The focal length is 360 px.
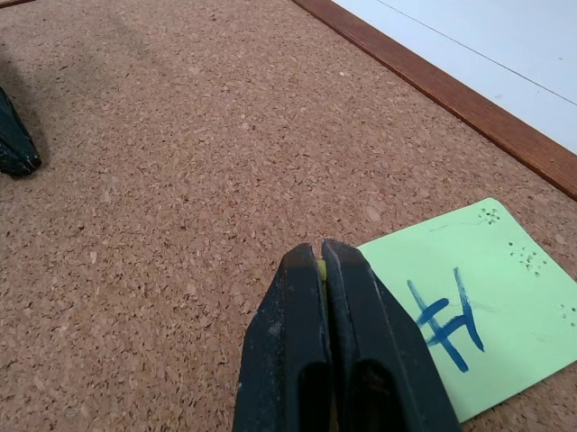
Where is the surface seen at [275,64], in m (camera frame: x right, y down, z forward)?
(-0.004, -0.077, 0.177)

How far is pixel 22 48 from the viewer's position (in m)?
0.198

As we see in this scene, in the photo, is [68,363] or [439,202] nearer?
[68,363]

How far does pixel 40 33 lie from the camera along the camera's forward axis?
208 mm

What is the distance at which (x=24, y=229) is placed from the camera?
12.1 cm

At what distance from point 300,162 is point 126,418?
97 millimetres

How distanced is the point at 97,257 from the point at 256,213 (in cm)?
5.3

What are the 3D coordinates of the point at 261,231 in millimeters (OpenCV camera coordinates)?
(-8, 5, 117)

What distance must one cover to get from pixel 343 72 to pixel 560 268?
0.121 meters

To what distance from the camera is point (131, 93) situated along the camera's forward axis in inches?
6.57

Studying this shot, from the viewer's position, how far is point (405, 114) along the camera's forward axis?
151 mm

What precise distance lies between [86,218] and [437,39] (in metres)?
0.210

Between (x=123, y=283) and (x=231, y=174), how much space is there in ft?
0.174

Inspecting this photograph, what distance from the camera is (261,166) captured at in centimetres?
13.4

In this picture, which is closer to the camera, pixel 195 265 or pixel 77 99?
pixel 195 265

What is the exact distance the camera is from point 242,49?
0.188m

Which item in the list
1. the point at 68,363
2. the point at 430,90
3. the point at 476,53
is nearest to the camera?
the point at 68,363

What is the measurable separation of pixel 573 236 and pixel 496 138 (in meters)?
0.047

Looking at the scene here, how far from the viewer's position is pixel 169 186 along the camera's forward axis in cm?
13.0

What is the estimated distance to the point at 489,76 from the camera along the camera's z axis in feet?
0.602

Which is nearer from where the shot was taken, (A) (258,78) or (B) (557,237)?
(B) (557,237)

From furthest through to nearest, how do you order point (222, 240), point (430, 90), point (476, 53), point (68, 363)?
point (476, 53)
point (430, 90)
point (222, 240)
point (68, 363)

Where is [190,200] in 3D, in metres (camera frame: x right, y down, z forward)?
(-0.033, -0.006, 0.126)
